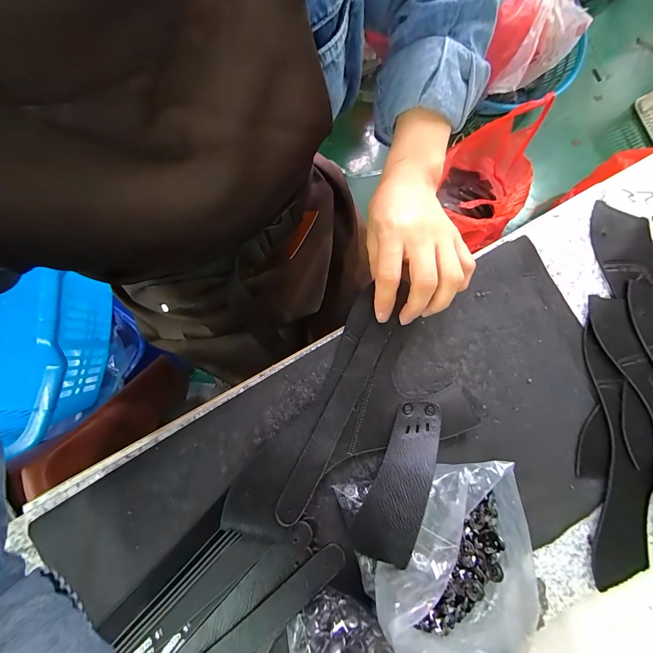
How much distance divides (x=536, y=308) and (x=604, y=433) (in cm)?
11.9

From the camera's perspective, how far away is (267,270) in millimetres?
315

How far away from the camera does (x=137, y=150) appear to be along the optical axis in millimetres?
157

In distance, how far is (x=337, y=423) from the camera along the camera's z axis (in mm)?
243

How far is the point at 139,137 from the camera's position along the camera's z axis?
15.3 cm

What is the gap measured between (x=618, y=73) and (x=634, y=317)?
5.640 feet

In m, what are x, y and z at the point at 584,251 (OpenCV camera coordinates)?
(0.235, -0.068, 0.277)

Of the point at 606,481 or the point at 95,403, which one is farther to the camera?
the point at 95,403

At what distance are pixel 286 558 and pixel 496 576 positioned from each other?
0.522ft

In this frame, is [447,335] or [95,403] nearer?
[447,335]

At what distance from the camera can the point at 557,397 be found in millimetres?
261

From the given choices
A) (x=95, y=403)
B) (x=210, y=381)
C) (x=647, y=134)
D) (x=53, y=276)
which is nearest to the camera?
(x=53, y=276)

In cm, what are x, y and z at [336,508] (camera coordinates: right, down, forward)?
(0.8, 14.9, 24.9)

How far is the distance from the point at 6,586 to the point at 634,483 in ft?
1.413

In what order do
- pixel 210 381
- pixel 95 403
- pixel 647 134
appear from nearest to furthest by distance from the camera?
pixel 95 403 < pixel 210 381 < pixel 647 134

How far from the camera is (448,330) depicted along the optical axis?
0.263 metres

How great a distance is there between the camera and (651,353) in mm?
257

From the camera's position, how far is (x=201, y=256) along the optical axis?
0.904 feet

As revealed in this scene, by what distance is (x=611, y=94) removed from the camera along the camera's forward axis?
4.073ft

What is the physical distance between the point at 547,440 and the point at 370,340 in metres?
0.173

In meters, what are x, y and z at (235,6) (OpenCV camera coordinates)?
(-0.044, -0.154, 0.147)

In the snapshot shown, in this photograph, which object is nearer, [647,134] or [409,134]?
[409,134]

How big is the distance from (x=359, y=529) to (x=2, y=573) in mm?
198
